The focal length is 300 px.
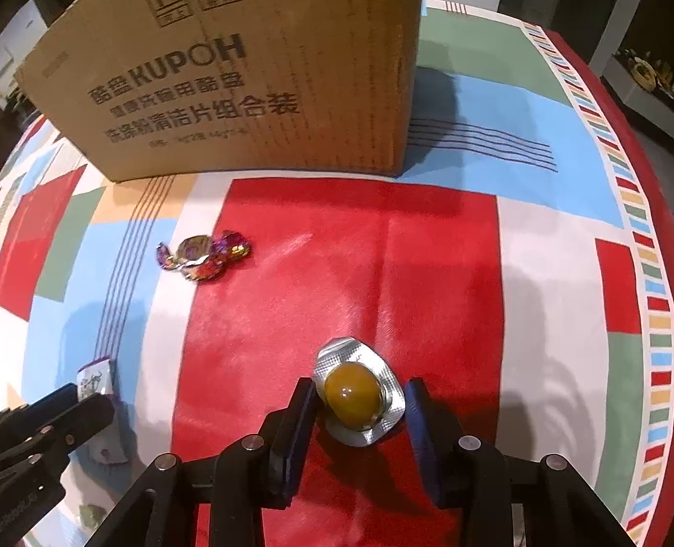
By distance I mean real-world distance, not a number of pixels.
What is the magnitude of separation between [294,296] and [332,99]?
0.091m

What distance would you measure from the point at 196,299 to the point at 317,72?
0.123 m

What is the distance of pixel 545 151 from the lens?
16.1cm

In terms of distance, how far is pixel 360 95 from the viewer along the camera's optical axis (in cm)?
10.9

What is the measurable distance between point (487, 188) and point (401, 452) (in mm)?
145

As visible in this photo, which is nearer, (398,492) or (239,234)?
(398,492)

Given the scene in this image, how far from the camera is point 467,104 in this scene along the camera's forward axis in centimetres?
18.2

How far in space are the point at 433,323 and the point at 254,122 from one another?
0.129 metres

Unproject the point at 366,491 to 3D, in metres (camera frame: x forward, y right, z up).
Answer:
(0.105, 0.011, -0.094)

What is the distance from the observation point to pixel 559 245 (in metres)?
0.136

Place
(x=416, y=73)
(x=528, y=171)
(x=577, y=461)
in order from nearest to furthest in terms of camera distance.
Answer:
1. (x=577, y=461)
2. (x=528, y=171)
3. (x=416, y=73)

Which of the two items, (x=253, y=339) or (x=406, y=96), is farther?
(x=253, y=339)

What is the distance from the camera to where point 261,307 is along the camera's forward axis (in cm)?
14.2

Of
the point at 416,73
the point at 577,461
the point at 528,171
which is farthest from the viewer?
the point at 416,73

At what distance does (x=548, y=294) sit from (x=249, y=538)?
0.160 m

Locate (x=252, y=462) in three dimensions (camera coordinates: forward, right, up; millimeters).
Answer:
(67, -24, -50)

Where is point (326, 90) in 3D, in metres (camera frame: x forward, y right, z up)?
(0.109, -0.006, 0.076)

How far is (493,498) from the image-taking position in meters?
0.048

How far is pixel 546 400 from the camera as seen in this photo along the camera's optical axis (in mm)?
108

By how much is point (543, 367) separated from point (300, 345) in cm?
11.7

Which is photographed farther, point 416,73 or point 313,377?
point 416,73

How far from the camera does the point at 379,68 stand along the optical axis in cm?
9.3

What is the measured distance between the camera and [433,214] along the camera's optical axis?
150 mm
